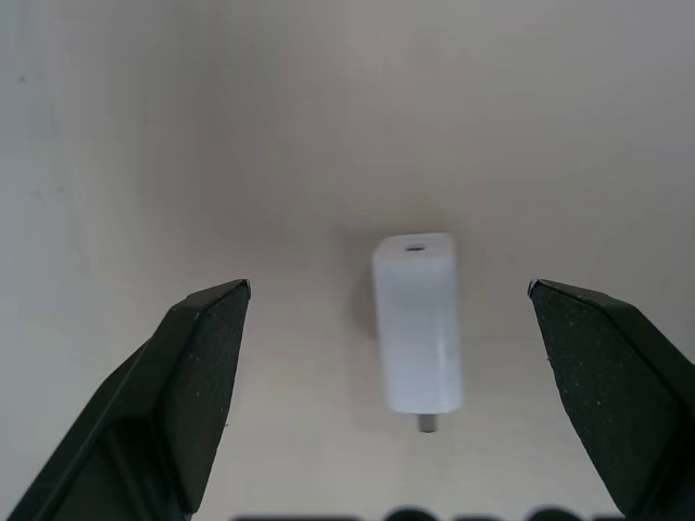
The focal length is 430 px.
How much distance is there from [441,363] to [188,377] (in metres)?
0.073

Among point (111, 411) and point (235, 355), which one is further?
point (235, 355)

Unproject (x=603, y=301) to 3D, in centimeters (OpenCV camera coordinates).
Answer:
(4.8, 0.7, 8.0)

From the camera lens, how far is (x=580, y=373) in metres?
0.083

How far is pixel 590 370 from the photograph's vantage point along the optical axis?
0.080 metres

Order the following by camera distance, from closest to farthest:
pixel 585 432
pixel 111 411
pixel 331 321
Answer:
1. pixel 111 411
2. pixel 585 432
3. pixel 331 321

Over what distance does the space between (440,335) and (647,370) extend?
0.187 feet

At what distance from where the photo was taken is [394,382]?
0.406 feet

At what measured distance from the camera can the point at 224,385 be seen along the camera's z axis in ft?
0.276

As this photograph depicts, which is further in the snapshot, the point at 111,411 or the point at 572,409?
the point at 572,409

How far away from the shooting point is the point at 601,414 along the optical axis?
7.6 cm

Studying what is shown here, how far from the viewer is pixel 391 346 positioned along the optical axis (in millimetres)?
122

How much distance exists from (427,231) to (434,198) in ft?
0.034

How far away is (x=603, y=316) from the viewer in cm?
7.5

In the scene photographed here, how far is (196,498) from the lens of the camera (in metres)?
0.070

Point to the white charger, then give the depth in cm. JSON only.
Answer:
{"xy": [416, 321], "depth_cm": 11.8}

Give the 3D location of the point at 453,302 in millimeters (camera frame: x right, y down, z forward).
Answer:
(29, 11, 117)
